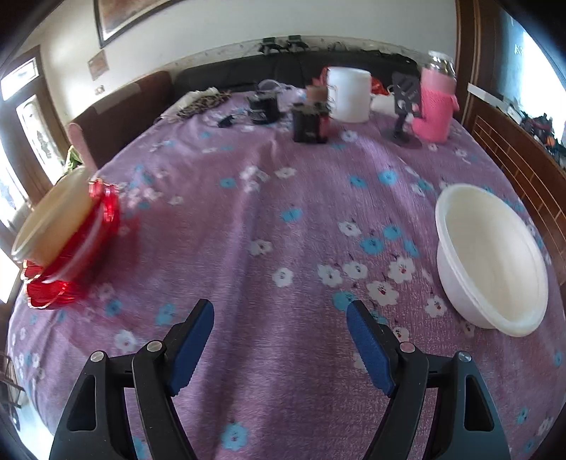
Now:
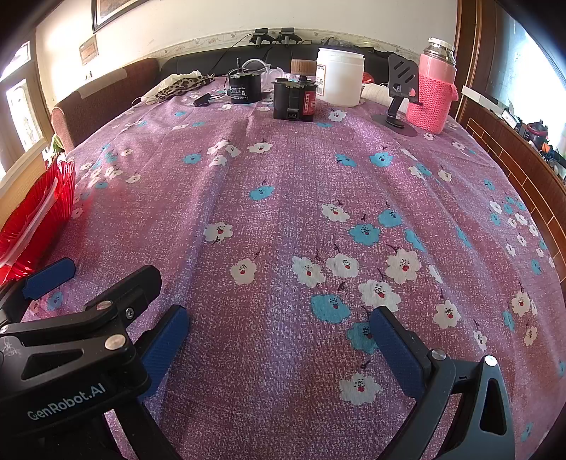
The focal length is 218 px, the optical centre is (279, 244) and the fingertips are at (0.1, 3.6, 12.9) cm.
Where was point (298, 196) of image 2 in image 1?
[320, 217]
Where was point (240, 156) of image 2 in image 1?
[269, 181]
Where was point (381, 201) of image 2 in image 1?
[386, 218]
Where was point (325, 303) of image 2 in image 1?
[343, 298]
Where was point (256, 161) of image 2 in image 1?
[284, 186]
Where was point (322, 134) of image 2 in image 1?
[337, 156]
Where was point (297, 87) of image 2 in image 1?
[313, 114]
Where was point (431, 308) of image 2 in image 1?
[423, 301]
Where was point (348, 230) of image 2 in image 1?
[359, 242]
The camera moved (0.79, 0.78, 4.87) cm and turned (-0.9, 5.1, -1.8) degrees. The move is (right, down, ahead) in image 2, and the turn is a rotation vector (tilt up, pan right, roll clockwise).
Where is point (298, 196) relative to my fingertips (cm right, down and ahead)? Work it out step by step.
Same point in image 1: (320, 217)
Lens distortion: small
With the camera's turn undone = (320, 217) rotated by (0.9, -5.1, 1.8) degrees = (301, 215)
Disparity in y = 215 - 196 = 19 px
Pixels from centre = 215 - 244 = -29 px
Depth = (focal length * move down - pixels from centre * move ahead) / disparity = (218 * 0.78 - (-29) * 4.87) / 19 = (170.04 - (-141.23)) / 19 = 311.27 / 19 = 16.4 cm
Right of the camera = (x - centre x) * depth / focal length = (298 - 279) * 16.4 / 218 = 1.4 cm
Down from the camera = (y - centre y) * depth / focal length = (196 - 244) * 16.4 / 218 = -3.6 cm
Offset = (right, down, depth) - fingertips = (1.4, -3.6, 16.4) - (0.1, 3.6, 12.9) = (1.3, -7.2, 3.5) cm
Is that point where the fingertips would close? no
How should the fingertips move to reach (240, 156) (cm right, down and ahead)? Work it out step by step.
Same point in image 1: (269, 181)
Lens distortion: too large to triangulate
Depth: about 20.4 cm
Right of the camera: about -4.0 cm
Down from the camera: about -8.8 cm
Offset = (right, down, depth) - fingertips = (-4.0, -8.8, 20.4) - (0.1, 3.6, 12.9) = (-4.1, -12.4, 7.5) cm
Is that point where the fingertips would close? no
